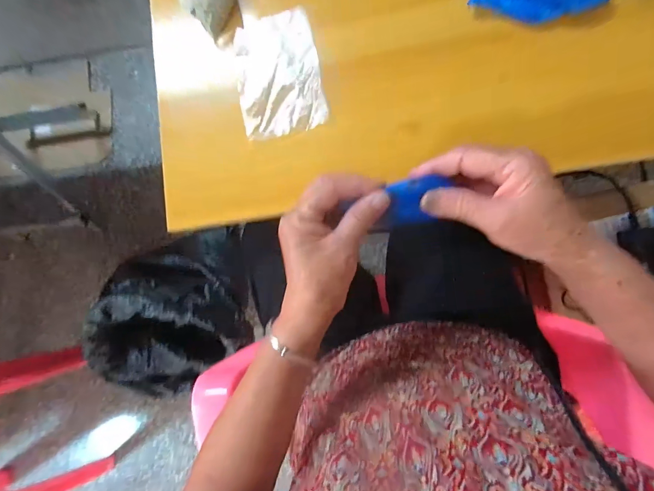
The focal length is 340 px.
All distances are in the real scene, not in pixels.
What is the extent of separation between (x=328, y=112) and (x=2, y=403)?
1275 millimetres

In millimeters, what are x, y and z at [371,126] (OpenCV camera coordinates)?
(53, -139, 395)

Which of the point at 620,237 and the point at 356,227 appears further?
the point at 620,237

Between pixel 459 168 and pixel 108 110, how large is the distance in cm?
117.5

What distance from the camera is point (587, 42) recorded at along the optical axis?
344 mm

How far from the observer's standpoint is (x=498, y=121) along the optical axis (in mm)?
354

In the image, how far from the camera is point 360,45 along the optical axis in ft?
1.260

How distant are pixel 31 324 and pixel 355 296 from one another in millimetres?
1116

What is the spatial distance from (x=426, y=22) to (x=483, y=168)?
0.770 feet

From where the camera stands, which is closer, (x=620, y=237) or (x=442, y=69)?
(x=442, y=69)

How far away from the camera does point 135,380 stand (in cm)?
73.1

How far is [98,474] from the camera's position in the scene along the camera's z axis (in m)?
0.981

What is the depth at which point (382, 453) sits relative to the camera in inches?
10.65

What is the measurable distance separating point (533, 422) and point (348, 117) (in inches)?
13.59

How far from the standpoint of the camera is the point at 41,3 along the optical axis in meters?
1.132

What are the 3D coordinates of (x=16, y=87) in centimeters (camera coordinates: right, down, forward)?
(-99.6, -50.9, 113.6)

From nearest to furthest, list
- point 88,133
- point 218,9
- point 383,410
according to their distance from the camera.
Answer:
point 383,410 → point 218,9 → point 88,133

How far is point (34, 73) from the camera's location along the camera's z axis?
3.822 feet

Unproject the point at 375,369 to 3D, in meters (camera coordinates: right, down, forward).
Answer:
(0.053, 0.133, 0.363)

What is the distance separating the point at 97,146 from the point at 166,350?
0.700 meters

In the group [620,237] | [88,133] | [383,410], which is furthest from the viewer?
[88,133]

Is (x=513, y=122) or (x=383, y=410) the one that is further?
(x=513, y=122)

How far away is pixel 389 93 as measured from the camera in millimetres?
383
